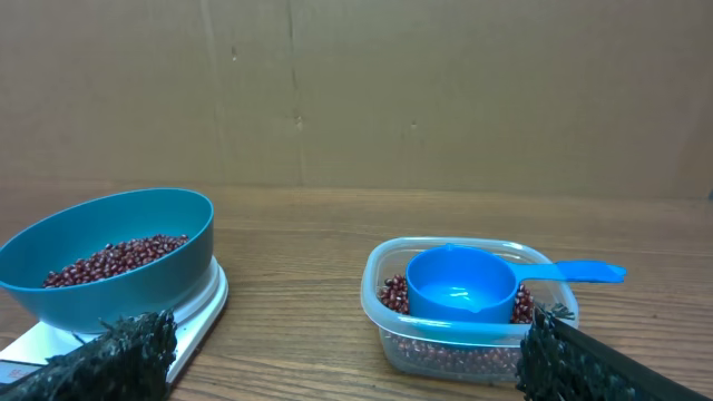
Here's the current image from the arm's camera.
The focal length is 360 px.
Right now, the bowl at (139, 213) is 37.9 centimeters from the gripper tips.
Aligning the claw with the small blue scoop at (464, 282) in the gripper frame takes 9.7 centimeters right and 13.1 centimeters down.
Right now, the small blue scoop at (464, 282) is 25.2 centimeters from the gripper tips.
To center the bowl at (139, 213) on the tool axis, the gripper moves 23.6 centimeters left and 10.6 centimeters down.
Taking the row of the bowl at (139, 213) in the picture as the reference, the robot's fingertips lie below it.
